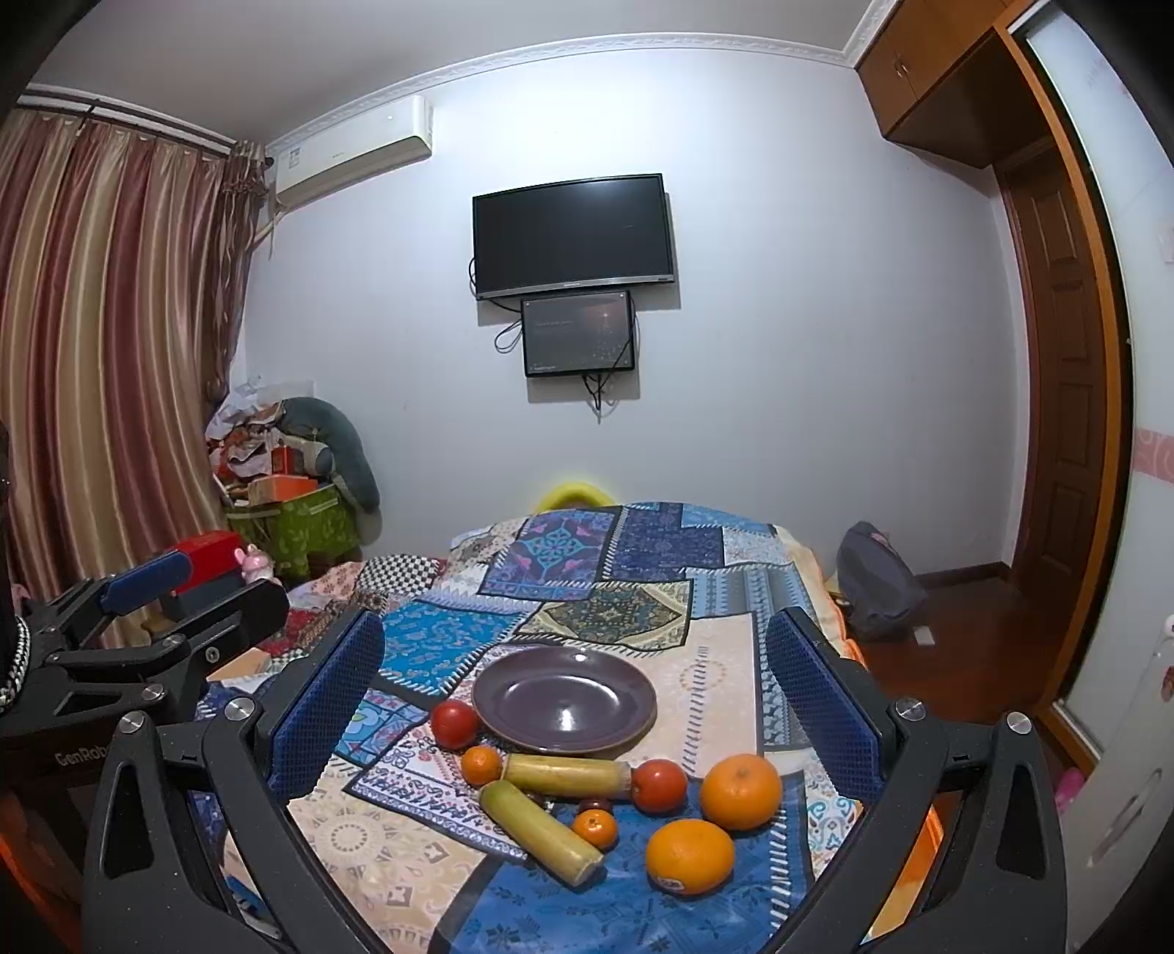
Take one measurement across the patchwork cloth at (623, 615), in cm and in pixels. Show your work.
Real span ≈ 24.3 cm
Opposite edges: (530, 617), (689, 615)
Span in the image = √((689 - 530)² + (617 - 615)²) = 159 px
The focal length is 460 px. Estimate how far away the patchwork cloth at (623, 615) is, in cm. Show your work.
Distance = focal length × real span / span in the image = 460 × 24.3 / 159 = 70.3 cm
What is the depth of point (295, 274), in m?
1.717
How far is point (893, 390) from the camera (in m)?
1.438
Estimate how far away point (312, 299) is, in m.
1.729
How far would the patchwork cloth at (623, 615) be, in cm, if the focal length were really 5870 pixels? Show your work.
Distance = focal length × real span / span in the image = 5870 × 24.3 / 159 = 897.1 cm
